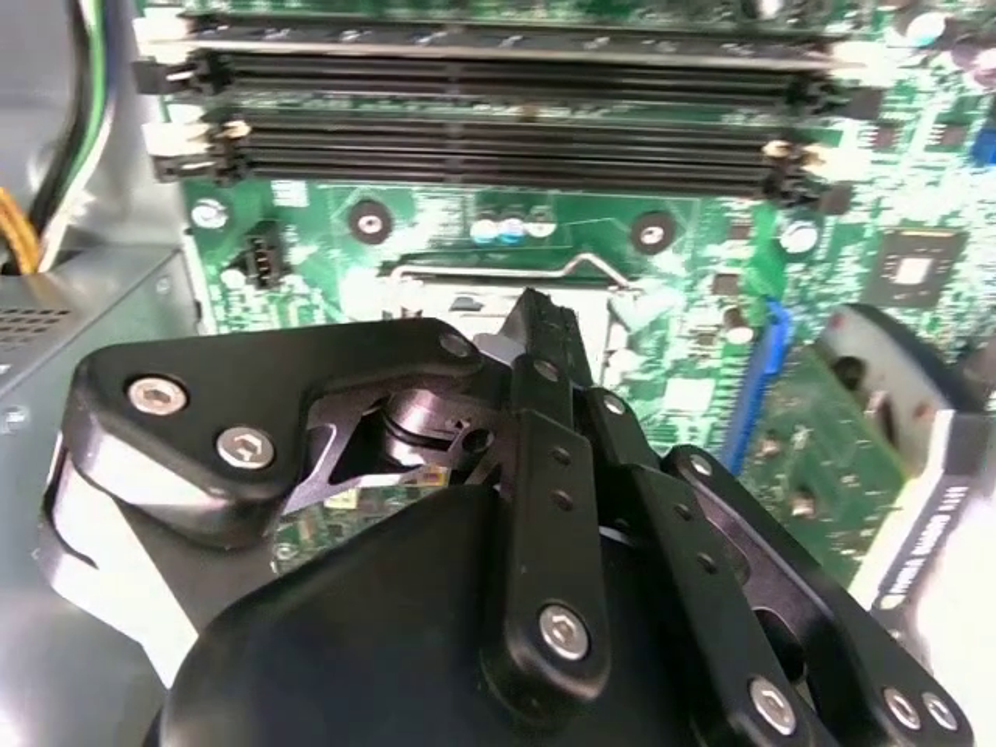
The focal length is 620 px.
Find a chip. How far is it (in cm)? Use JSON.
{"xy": [918, 257], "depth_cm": 16.4}
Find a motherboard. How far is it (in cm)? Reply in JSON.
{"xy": [710, 175], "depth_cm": 15.0}
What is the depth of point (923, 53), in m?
0.139
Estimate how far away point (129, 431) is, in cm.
6.5
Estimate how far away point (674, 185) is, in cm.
15.3
